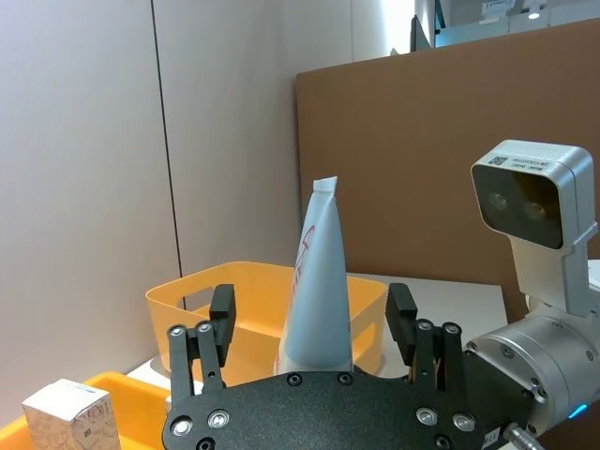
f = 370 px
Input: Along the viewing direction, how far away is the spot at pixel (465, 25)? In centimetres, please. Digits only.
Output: 279
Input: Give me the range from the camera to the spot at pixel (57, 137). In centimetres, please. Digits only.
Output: 42
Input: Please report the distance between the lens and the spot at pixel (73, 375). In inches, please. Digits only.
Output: 18
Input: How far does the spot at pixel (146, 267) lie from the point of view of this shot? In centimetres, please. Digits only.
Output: 55
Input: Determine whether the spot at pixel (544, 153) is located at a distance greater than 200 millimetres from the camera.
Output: no
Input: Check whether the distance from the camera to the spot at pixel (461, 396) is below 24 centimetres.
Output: yes
